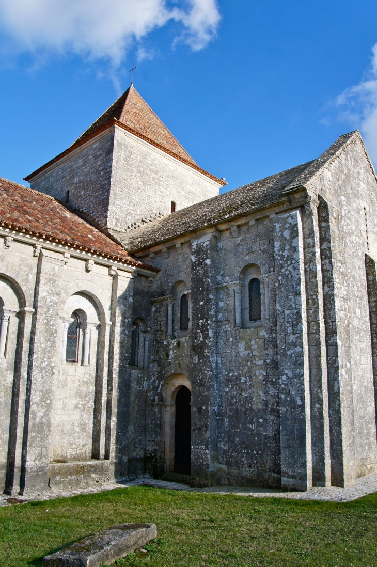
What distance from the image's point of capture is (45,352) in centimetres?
1180

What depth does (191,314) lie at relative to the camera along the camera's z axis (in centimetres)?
1349

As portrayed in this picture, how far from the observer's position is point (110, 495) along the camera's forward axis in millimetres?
10578

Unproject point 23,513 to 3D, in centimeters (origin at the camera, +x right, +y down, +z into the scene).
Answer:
(-319, 445, 876)

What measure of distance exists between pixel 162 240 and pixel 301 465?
794cm

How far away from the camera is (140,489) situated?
1123 cm

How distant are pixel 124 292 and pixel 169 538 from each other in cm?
853

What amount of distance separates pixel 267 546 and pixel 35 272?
870 centimetres

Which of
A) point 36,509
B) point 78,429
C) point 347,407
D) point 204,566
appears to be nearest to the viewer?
point 204,566

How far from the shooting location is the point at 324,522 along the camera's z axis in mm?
7691

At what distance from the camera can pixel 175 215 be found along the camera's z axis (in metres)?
18.7

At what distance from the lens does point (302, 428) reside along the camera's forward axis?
33.6ft

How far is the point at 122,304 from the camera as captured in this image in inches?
561

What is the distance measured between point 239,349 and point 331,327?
8.36ft

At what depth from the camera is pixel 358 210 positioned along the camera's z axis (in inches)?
559

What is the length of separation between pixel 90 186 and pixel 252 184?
693 centimetres

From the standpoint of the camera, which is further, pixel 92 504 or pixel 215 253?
pixel 215 253

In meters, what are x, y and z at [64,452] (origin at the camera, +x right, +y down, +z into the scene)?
(-3.37, 4.59, 12.33)

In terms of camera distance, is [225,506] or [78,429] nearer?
[225,506]

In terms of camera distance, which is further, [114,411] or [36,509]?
[114,411]

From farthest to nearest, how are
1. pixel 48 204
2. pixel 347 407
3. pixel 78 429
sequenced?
1. pixel 48 204
2. pixel 78 429
3. pixel 347 407

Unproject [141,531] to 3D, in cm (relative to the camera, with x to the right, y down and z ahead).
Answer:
(-68, 359, 654)

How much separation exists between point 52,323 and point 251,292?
18.0 ft
